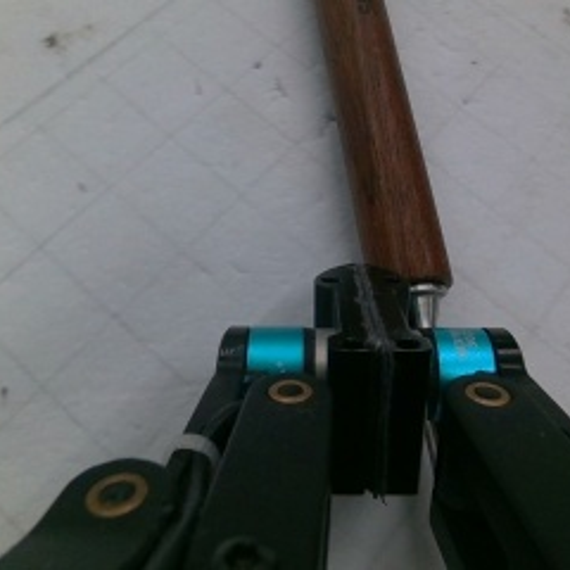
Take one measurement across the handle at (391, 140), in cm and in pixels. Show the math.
Real size ~ 1.4 cm
Edges: (345, 152), (417, 134)
Size in pixels = sqrt((417 - 345)**2 + (152 - 134)**2) = 74 px
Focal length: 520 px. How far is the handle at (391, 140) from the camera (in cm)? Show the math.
Distance = focal length * real size / size in pixels = 520 * 1.4 / 74 = 9.8 cm
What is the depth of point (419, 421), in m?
0.075
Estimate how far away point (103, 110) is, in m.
0.124
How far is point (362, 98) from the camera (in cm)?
10.0
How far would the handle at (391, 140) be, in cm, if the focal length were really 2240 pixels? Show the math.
Distance = focal length * real size / size in pixels = 2240 * 1.4 / 74 = 42.4 cm
